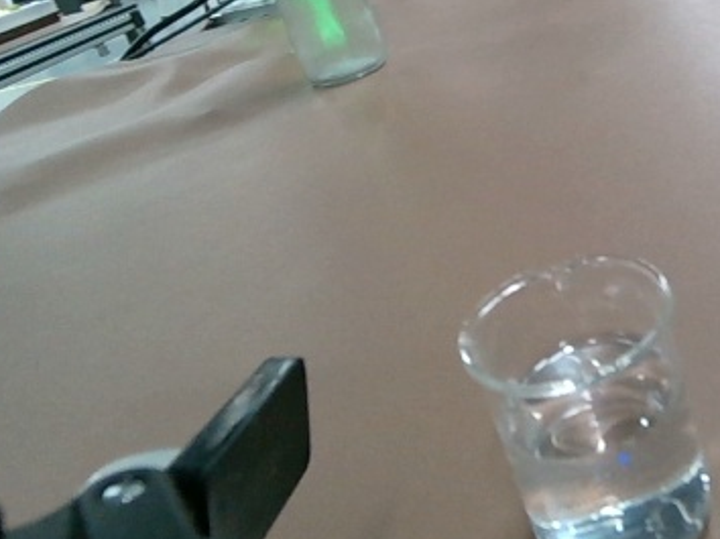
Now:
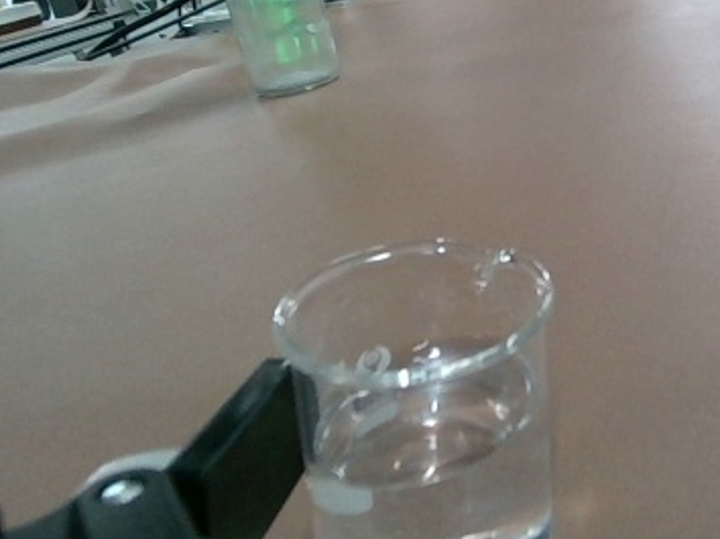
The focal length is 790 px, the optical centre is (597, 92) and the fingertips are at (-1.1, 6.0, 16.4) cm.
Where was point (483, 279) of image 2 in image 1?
[614, 285]
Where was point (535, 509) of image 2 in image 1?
[685, 462]
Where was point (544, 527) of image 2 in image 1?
[694, 475]
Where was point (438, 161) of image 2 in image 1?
[506, 143]
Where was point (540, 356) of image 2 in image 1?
[670, 344]
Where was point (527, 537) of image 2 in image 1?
[681, 483]
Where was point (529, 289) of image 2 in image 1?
[652, 289]
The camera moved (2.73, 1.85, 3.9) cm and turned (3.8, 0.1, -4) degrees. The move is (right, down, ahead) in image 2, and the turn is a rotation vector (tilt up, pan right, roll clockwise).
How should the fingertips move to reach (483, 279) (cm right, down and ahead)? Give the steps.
Match in image 1: (614, 285)
Lens distortion: small
Corrected for the turn = (614, 285) rotated by (-3.8, -0.1, 4) degrees = (597, 342)
Disparity in x = 597 - 483 = 114 px
Pixels from centre = 597 - 597 = 0 px
Depth = (focal length × move right - pixels from centre × move ahead) / disparity = (790 × 2.73 - 0 × 3.9) / 114 = (2156.7 - 0) / 114 = 2156.7 / 114 = 18.9 cm
Right of the camera = (x - centre x) × depth / focal length = (483 - 597) × 18.9 / 790 = -2.7 cm
Down from the camera = (y - centre y) × depth / focal length = (279 - 92) × 18.9 / 790 = 4.5 cm
Offset = (right, down, depth) - fingertips = (-2.7, 4.5, 18.9) - (-1.1, 6.0, 16.4) = (-1.6, -1.5, 2.5) cm
If I closed now, would that point be between the fingertips? no
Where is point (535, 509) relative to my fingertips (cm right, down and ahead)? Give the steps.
Match in image 1: (685, 462)
Lens distortion: small
Corrected for the turn = (685, 462) rotated by (-3.8, -0.1, 4) degrees = (658, 533)
Disparity in x = 658 - 535 = 123 px
Pixels from centre = 658 - 597 = 61 px
Depth = (focal length × move right - pixels from centre × move ahead) / disparity = (790 × 2.73 - 61 × 3.9) / 123 = (2156.7 - 237.9) / 123 = 1918.8 / 123 = 15.6 cm
Right of the camera = (x - centre x) × depth / focal length = (535 - 597) × 15.6 / 790 = -1.2 cm
Down from the camera = (y - centre y) × depth / focal length = (509 - 92) × 15.6 / 790 = 8.2 cm
Offset = (right, down, depth) - fingertips = (-1.2, 8.2, 15.6) - (-1.1, 6.0, 16.4) = (-0.1, 2.2, -0.8) cm
If I closed now, would that point be between the fingertips? no
